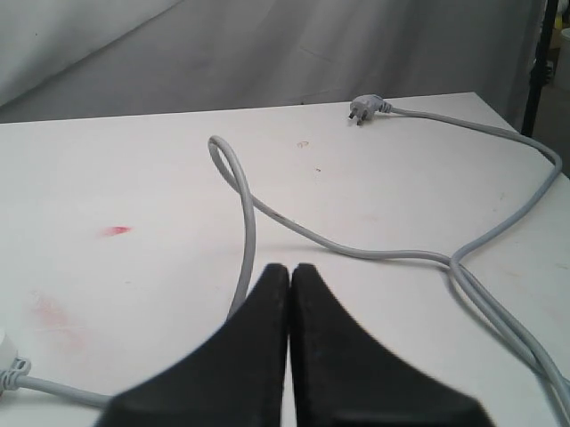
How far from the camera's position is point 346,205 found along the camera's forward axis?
1.511 feet

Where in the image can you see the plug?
(365, 108)

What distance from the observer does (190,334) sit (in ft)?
1.091

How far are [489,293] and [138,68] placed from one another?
2.666 feet

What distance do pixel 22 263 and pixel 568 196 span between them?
53.7 cm

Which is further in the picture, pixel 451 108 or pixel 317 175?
pixel 451 108

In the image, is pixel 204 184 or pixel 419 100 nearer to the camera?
pixel 204 184

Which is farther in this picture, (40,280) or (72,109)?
(72,109)

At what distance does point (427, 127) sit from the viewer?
1.967ft

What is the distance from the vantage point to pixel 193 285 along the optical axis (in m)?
0.375

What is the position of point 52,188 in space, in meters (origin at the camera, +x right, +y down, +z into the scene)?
(-0.270, -0.007, 0.515)

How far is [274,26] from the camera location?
0.903 meters

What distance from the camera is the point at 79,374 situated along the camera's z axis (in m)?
0.309

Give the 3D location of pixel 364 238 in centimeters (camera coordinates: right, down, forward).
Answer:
(7.6, 4.2, 41.4)

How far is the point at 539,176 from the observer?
0.488 m

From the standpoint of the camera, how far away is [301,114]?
65.9 centimetres

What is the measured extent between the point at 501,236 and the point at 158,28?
75.1 centimetres

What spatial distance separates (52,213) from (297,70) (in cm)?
62.6
